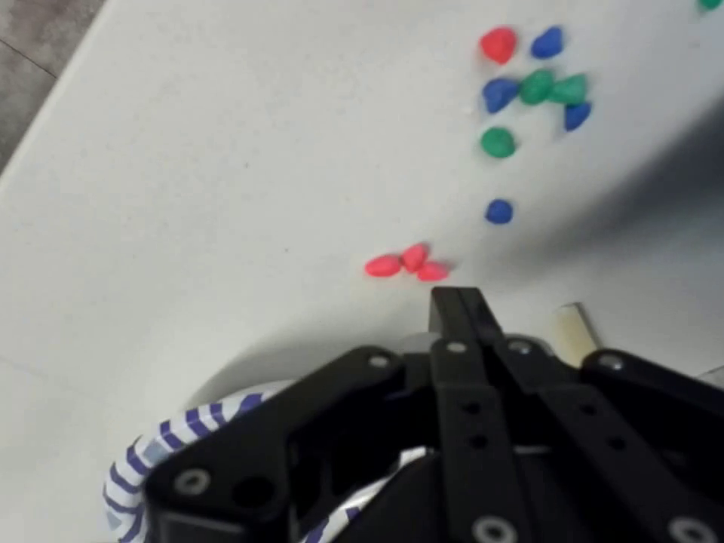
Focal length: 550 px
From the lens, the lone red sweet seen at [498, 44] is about 14 centimeters away.
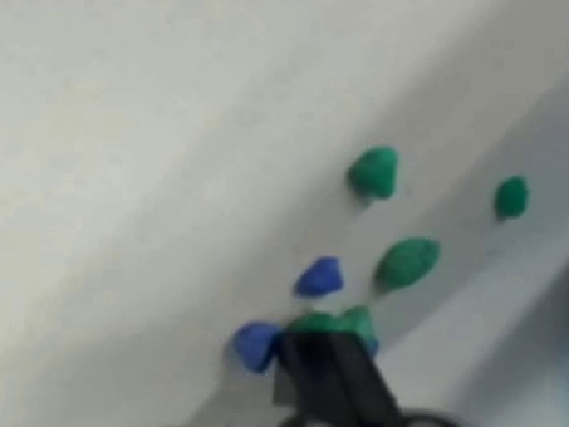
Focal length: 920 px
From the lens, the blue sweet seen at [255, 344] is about 17 centimeters away.
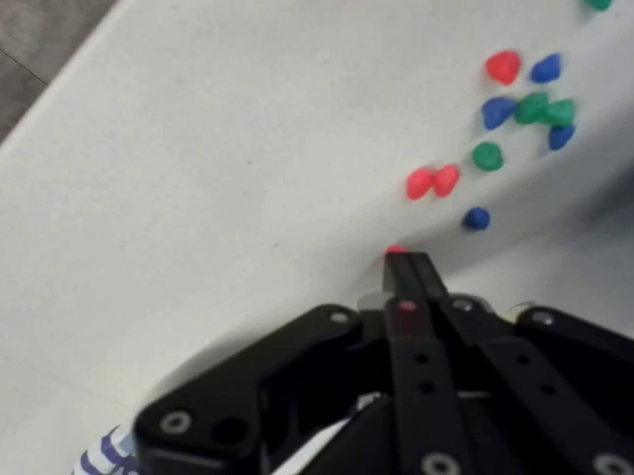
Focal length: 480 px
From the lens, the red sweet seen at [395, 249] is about 17 centimeters away.
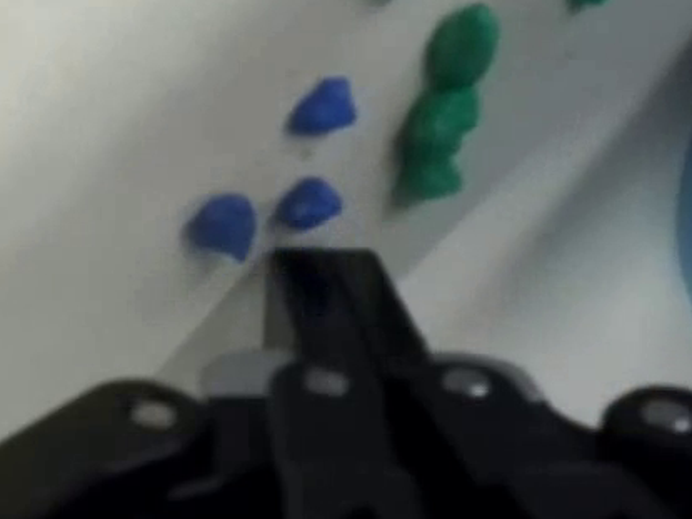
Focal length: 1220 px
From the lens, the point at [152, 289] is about 16 centimeters away.
